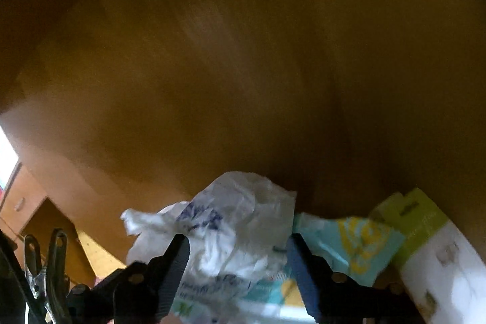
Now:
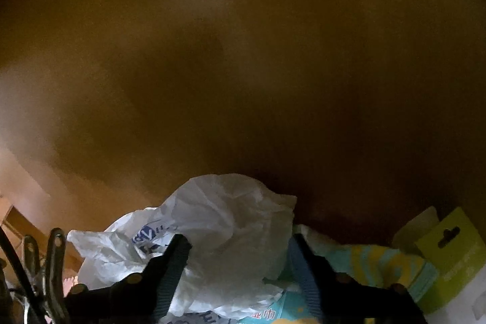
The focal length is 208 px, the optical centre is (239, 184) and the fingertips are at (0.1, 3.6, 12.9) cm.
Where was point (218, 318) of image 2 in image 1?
[241, 281]
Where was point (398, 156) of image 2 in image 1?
[371, 156]
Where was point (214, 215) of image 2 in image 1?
[236, 203]
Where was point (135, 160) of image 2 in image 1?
[175, 158]
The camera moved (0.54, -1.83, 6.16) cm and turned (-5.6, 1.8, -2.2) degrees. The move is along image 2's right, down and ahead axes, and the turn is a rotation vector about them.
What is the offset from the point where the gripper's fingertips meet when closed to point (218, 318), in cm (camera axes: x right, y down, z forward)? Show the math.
In image 1: (241, 281)
Lens distortion: too large to triangulate
Estimated depth: about 11.6 cm
Right of the camera: about -1.4 cm
Down from the camera: about 8.8 cm
From the fingertips = (right, down, depth) - fingertips = (-1.4, 8.8, 11.6) - (0.1, 3.6, 12.9) = (-1.5, 5.2, -1.3) cm
Between the fingers? no
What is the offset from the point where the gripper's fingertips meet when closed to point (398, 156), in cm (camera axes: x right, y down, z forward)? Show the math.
In image 1: (371, 156)
Lens distortion: too large to triangulate
Estimated depth: about 13.3 cm
Right of the camera: about 13.2 cm
Down from the camera: about -2.4 cm
From the fingertips = (right, down, depth) - fingertips = (13.2, -2.4, 13.3) - (0.1, 3.6, 12.9) = (13.1, -6.0, 0.4) cm
Between the fingers? no
